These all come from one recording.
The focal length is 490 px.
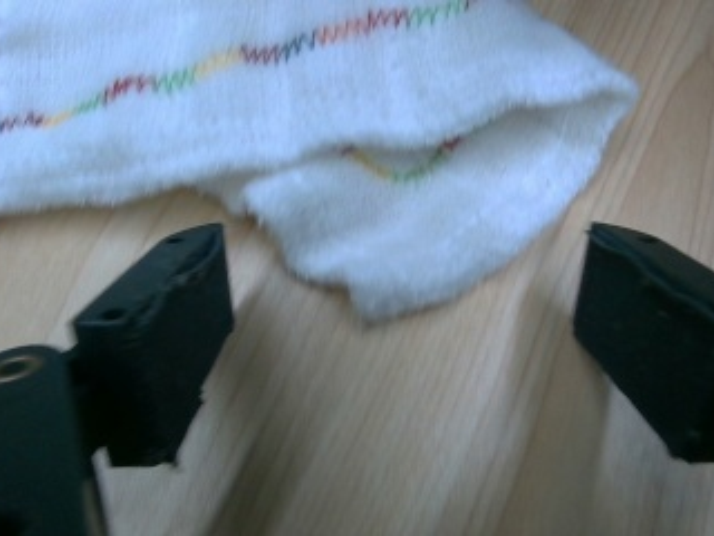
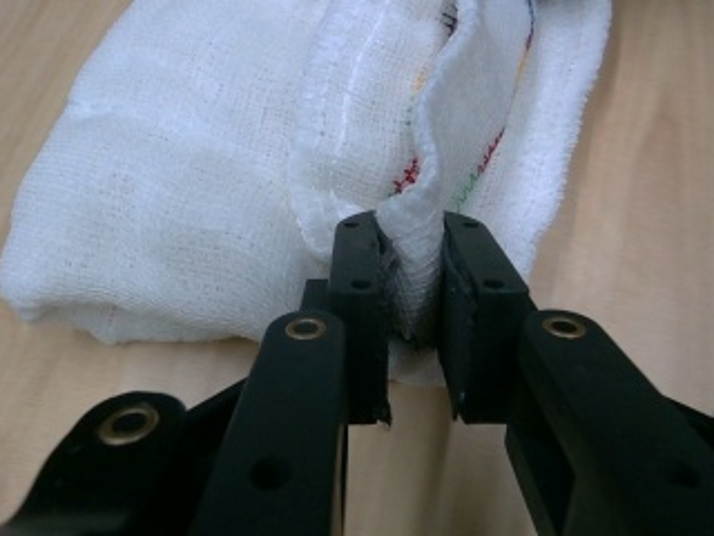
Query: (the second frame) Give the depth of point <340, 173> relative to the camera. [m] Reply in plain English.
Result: Its depth is about 0.106 meters.
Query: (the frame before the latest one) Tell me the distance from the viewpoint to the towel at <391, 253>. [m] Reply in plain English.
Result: I'd estimate 0.105 meters.
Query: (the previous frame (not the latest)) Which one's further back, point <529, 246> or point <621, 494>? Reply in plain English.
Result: The farther one is point <529, 246>.
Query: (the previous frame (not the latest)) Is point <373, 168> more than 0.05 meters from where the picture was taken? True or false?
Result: true
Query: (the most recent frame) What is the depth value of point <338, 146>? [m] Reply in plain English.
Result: 0.105 meters or so.
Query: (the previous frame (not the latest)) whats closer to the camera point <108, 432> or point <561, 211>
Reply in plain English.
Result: Point <108, 432>.
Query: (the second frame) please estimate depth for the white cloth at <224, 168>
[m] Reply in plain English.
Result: I'd estimate 0.111 meters.
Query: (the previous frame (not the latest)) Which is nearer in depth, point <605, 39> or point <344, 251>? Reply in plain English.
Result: Point <344, 251> is nearer.
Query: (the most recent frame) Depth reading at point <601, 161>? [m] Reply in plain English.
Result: Close to 0.126 meters.
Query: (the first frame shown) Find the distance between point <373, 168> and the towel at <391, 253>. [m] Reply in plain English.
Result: Just about 0.020 meters.
